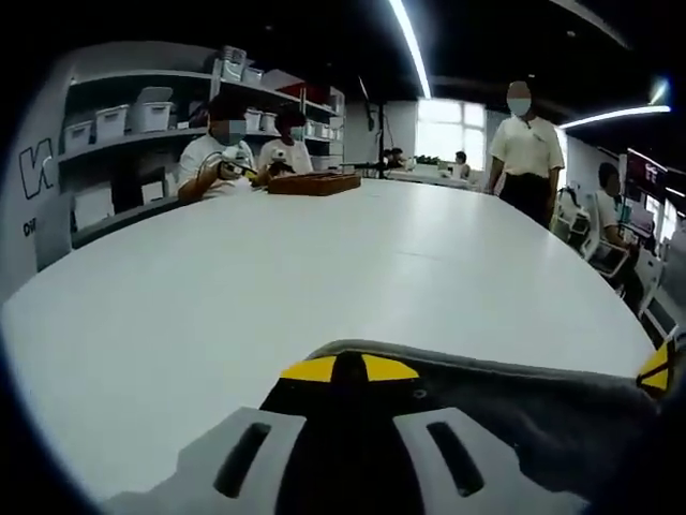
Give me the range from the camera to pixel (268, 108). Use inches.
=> 106.7 in.
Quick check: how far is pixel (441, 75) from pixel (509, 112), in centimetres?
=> 192.6 cm.
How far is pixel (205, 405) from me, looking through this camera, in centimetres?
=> 8.7 cm.
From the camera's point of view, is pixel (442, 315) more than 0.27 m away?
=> No.
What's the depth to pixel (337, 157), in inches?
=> 161.9 in.
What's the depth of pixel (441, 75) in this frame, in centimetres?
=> 313.4 cm.
